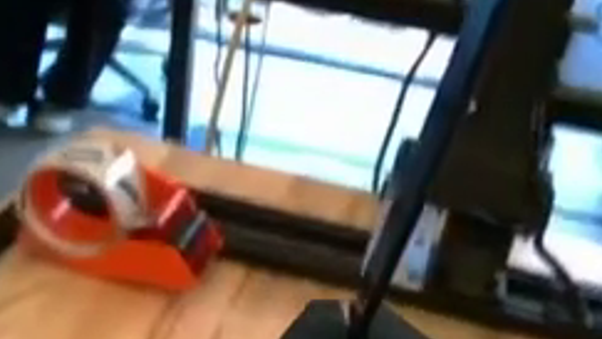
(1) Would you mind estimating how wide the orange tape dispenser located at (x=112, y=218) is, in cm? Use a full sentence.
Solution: From the image, the width of the orange tape dispenser located at (x=112, y=218) is estimated at 9.7cm.
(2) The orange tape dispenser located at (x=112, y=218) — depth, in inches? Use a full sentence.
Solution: The camera is separated from the orange tape dispenser located at (x=112, y=218) by 25.3in.
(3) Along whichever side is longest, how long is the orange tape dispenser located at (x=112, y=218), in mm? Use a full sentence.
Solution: The longest side of the orange tape dispenser located at (x=112, y=218) is approximately 164mm.
